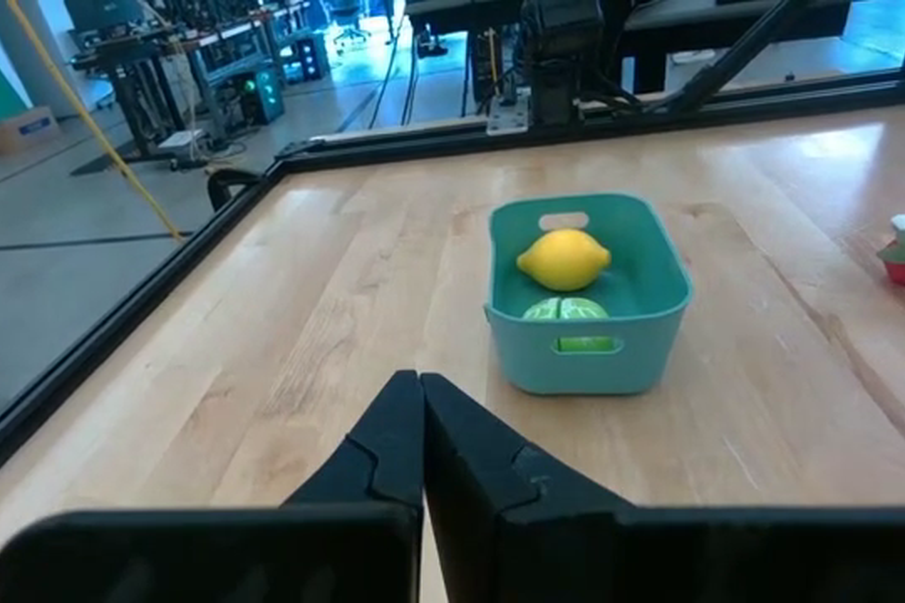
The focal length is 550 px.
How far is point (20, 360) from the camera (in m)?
2.020
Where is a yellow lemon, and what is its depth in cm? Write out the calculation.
Location: (565, 258)
Endpoints: (540, 283), (589, 235)
Size in pixels = √((589 − 540)² + (283 − 235)²) = 69 px
Actual size ≈ 4.5 cm
Depth = focal length × actual size / size in pixels = 550 × 4.5 / 69 = 35.9 cm
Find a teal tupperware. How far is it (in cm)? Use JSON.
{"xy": [641, 290], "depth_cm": 34.3}
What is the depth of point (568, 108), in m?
0.647
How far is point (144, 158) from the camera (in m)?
3.921
